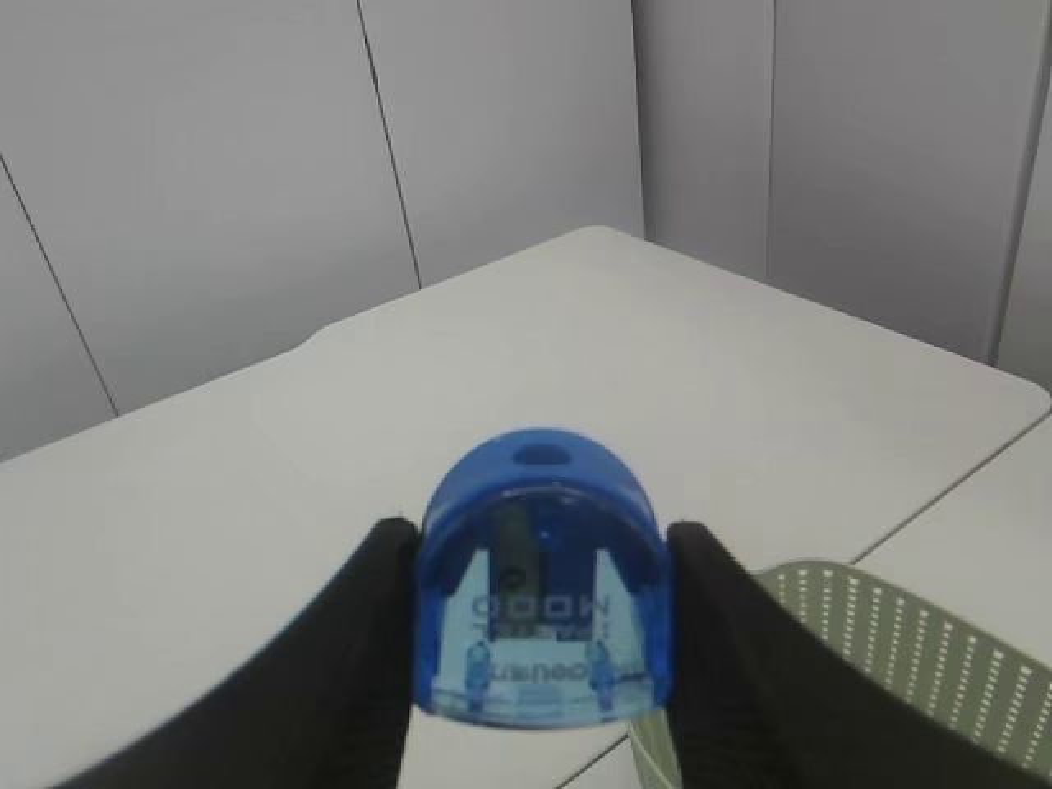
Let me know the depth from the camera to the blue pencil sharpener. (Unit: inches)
4.2 in
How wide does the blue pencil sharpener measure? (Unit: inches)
1.3 in
